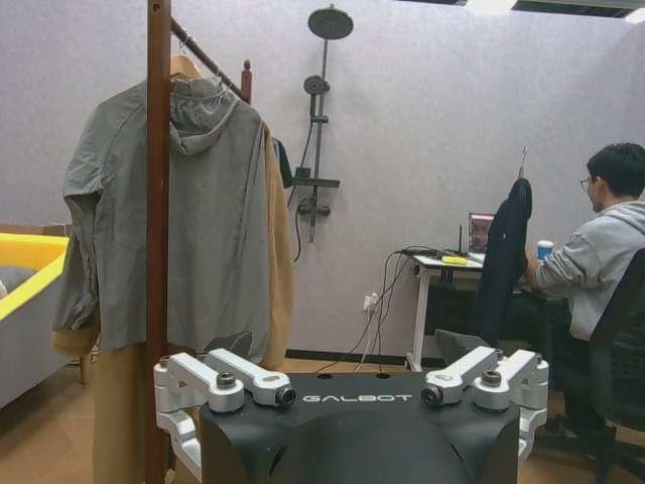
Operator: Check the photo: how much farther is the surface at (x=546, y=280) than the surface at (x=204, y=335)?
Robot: by 481 mm
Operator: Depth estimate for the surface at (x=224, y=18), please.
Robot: 2294 mm, roughly.
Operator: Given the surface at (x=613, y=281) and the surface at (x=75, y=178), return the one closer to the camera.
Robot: I'd say the surface at (x=75, y=178).
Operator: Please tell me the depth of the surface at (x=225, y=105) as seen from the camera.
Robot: About 972 mm from the camera.
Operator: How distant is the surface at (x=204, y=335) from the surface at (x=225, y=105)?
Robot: The distance is about 579 mm.
